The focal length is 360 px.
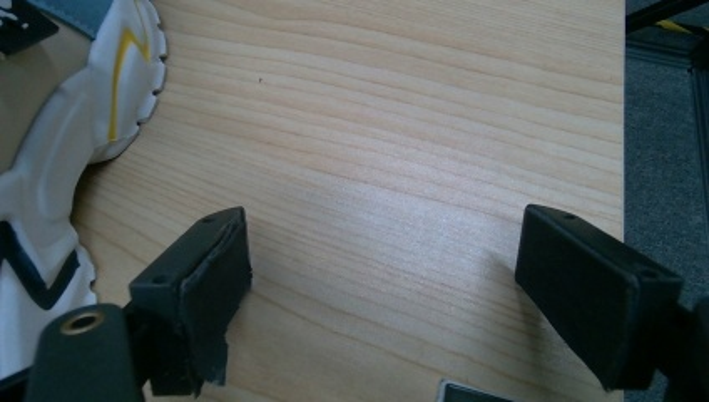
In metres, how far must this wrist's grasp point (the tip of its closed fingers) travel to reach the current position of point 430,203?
0.02

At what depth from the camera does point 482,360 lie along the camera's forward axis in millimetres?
95

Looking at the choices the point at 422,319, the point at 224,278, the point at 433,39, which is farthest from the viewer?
the point at 433,39

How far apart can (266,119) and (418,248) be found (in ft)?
0.24

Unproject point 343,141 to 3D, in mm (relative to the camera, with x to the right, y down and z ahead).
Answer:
(-4, -21, 130)

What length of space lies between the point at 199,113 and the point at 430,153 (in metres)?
0.09

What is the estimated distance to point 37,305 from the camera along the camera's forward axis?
0.277 ft

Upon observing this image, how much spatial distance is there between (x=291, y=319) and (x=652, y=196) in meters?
0.97

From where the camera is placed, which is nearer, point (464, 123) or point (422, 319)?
point (422, 319)

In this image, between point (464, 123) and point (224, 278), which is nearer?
point (224, 278)

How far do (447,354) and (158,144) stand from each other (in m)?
0.12

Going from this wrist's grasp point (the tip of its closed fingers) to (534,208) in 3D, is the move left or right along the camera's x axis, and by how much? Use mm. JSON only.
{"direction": "right", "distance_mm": 33}

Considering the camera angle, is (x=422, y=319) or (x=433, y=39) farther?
(x=433, y=39)

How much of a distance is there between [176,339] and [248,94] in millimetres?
103

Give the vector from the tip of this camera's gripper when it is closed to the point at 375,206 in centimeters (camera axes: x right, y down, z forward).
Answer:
(-0.2, -0.5, 0.5)

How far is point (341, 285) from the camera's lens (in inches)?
4.13

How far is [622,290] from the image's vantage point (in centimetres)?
6.0

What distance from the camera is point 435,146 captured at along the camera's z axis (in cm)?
12.8

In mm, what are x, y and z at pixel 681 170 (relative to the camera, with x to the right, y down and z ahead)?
(748, -70, 824)

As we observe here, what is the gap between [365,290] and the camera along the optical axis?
104 millimetres

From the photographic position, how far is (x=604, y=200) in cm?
11.8

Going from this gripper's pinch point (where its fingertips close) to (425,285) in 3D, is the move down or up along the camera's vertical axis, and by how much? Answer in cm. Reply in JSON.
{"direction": "down", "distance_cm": 1.8}

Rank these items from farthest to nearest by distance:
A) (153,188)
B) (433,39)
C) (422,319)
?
(433,39) → (153,188) → (422,319)

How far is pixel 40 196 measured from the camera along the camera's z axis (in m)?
0.09

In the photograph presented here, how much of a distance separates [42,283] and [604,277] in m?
0.12

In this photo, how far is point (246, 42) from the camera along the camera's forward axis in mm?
156

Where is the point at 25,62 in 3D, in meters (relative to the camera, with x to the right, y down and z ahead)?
(-0.082, -0.034, 0.091)
